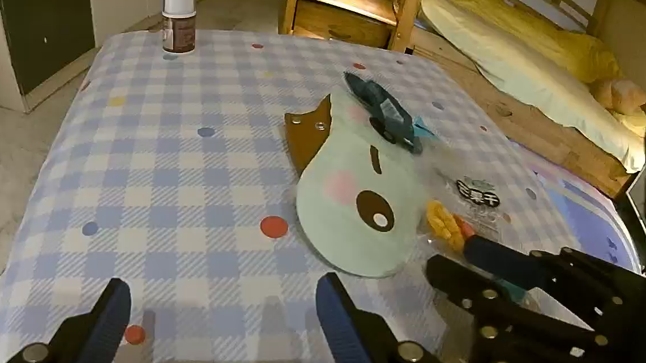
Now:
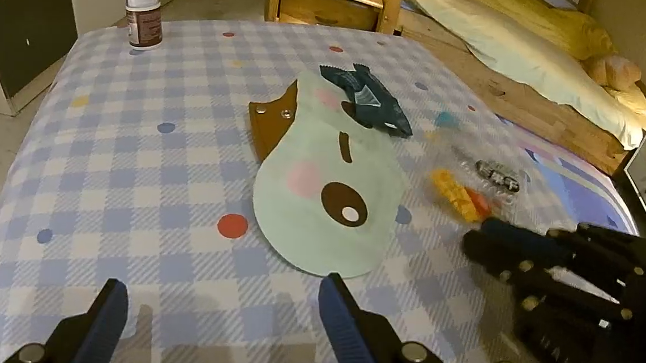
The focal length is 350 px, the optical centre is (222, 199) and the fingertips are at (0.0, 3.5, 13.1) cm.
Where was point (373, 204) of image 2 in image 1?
[399, 212]
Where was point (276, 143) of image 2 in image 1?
[314, 153]
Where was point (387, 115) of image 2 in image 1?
[408, 131]
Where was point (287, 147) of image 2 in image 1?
[325, 157]
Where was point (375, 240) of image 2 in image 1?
[400, 245]
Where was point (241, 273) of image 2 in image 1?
[283, 270]
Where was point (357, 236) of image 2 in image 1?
[386, 240]
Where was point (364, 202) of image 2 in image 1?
[391, 210]
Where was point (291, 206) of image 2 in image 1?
[330, 211]
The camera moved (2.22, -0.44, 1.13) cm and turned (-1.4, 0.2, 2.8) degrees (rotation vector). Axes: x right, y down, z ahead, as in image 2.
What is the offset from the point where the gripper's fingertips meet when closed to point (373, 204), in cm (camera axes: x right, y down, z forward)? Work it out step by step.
Match in image 1: (399, 212)
Lens distortion: too large to triangulate
Depth ~ 17.5 cm
Right of the camera ~ 8.1 cm
Down from the camera ~ 0.2 cm
Offset = (right, down, depth) - fingertips = (8.1, 0.2, 17.5) - (0.0, 3.5, 13.1) = (8.1, -3.3, 4.4) cm
Is that point where the fingertips would close? no
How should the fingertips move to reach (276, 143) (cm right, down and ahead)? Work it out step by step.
Match in image 1: (314, 153)
Lens distortion: too large to triangulate
Depth ~ 20.3 cm
Right of the camera = (x - centre x) * depth / focal length = (276 - 222) * 20.3 / 350 = 3.1 cm
Down from the camera = (y - centre y) * depth / focal length = (143 - 199) * 20.3 / 350 = -3.2 cm
Offset = (right, down, depth) - fingertips = (3.1, -3.2, 20.3) - (0.0, 3.5, 13.1) = (3.1, -6.7, 7.2) cm
Is that point where the fingertips would close? no
